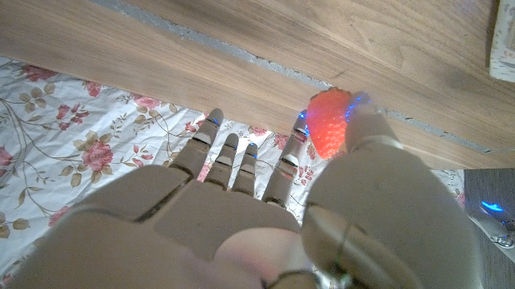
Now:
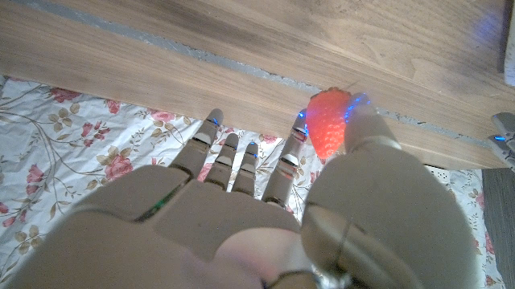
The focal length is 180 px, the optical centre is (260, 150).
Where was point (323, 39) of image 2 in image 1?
[311, 19]
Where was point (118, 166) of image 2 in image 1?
[97, 152]
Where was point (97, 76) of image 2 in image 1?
[72, 53]
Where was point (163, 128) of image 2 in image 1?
[147, 115]
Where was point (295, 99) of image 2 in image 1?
[284, 88]
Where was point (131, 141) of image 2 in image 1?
[112, 127]
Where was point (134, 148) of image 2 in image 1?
[115, 134]
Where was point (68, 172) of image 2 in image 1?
[41, 157]
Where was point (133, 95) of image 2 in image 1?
[115, 77]
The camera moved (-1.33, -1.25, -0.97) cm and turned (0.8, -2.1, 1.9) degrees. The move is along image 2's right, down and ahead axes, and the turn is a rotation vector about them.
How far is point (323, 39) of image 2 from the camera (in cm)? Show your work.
In image 1: (311, 19)
Lens distortion: small, but non-square pixels can throw off triangulation
Depth by eye ≈ 18.7 cm
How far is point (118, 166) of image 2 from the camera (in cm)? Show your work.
In image 1: (97, 152)
Lens distortion: small
With the camera's turn undone = (97, 152) rotated by (-0.8, 2.1, -1.9) degrees = (109, 160)
Shift in x = 109 - 118 = -9 px, too small to triangulate
Depth by eye ≈ 41.3 cm
